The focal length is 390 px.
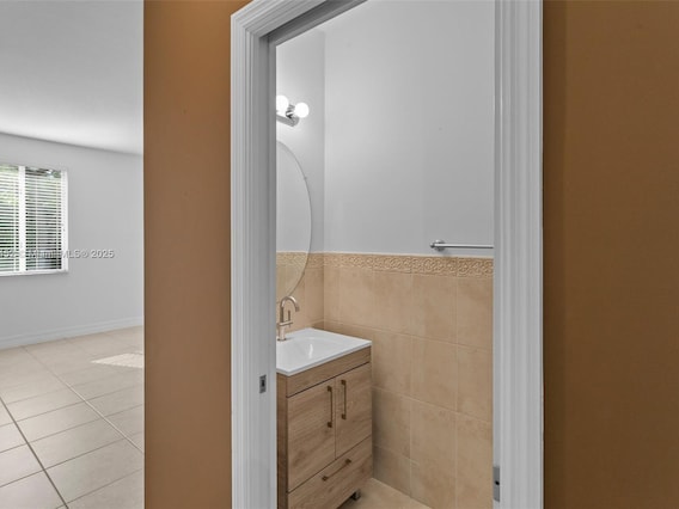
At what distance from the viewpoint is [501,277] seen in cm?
66

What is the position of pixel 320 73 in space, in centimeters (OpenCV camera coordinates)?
(-12, -119, 258)

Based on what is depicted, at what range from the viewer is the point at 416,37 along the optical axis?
2.15 meters

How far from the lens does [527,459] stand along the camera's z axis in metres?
0.64

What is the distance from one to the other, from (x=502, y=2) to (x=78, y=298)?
6.36 metres

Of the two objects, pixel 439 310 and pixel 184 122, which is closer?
pixel 184 122

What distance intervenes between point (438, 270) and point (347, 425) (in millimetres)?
948

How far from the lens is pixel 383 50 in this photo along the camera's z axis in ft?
7.50

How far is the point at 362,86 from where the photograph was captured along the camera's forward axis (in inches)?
94.5

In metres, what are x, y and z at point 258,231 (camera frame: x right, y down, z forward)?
(-0.24, -0.07, 1.18)

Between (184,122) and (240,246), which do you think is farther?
(184,122)

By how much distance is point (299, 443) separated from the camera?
1.80 m

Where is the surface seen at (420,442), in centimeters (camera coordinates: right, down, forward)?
(44, 103, 213)

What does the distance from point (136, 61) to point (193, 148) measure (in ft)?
6.99

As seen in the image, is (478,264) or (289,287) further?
(289,287)

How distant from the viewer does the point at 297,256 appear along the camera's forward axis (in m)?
2.45

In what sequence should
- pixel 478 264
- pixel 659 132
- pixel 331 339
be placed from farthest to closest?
pixel 331 339 → pixel 478 264 → pixel 659 132

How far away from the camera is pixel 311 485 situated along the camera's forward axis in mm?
1854

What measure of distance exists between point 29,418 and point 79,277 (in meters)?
2.98

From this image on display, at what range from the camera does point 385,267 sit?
231 centimetres

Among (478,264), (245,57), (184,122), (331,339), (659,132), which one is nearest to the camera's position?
(659,132)

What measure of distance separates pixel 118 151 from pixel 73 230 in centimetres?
130

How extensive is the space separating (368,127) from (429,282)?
1011mm
